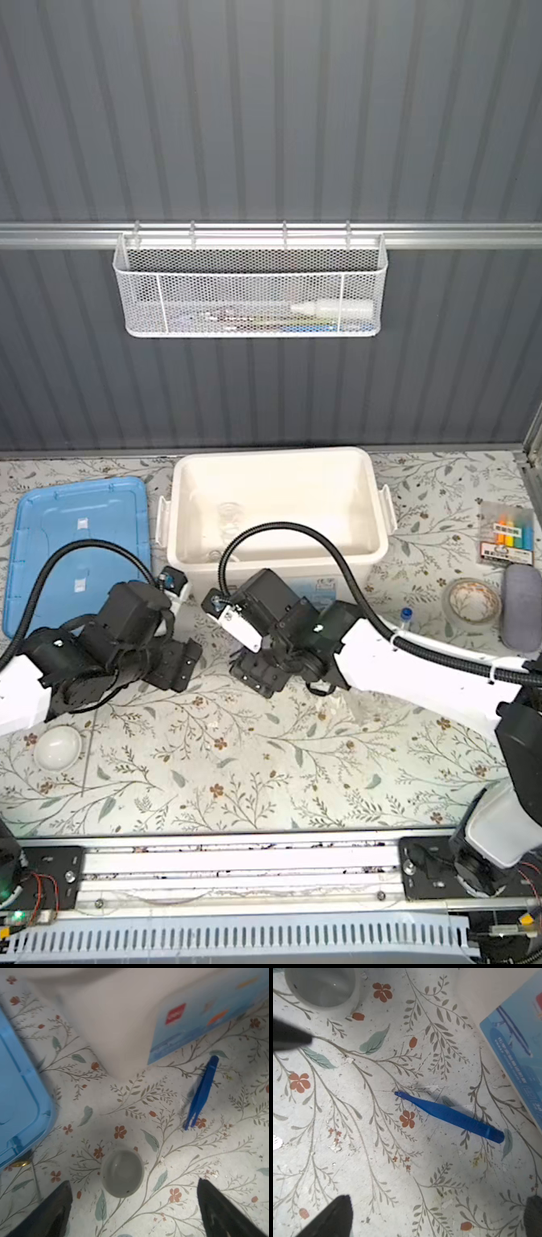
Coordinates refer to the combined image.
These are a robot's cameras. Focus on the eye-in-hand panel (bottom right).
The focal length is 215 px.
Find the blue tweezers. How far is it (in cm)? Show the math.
Position in the image: (449, 1116)
Edge pixels: (395, 1092), (505, 1138)
Size in pixels = sqrt((505 - 395)^2 + (1138 - 1092)^2) = 119 px
Real size: about 10.7 cm
Distance = focal length * real size / size in pixels = 215 * 10.7 / 119 = 19.3 cm
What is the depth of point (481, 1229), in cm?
19.1
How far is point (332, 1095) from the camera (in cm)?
17.1
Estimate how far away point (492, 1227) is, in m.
0.194
